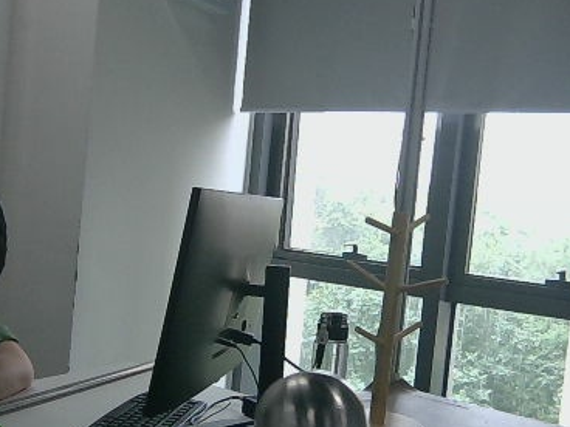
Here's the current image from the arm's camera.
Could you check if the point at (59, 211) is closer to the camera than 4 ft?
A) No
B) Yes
A
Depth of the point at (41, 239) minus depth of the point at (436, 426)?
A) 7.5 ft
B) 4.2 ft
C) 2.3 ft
B
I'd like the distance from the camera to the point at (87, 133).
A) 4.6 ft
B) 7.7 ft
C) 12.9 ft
B
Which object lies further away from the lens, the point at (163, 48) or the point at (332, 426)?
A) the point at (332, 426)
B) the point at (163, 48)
B
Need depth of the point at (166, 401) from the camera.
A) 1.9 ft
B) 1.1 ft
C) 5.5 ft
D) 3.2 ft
D
